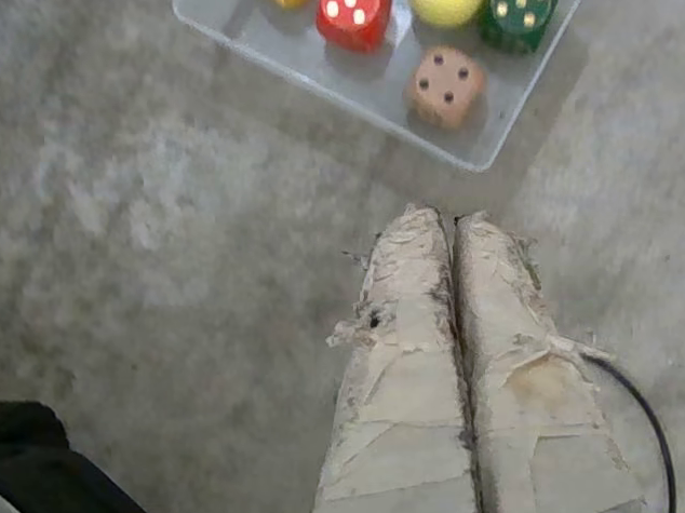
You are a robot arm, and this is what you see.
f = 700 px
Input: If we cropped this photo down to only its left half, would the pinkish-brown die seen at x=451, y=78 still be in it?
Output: no
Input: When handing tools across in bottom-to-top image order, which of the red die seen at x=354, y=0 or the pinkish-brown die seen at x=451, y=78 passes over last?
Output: the red die
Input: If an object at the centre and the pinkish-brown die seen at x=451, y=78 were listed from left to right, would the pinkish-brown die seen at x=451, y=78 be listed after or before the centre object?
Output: after
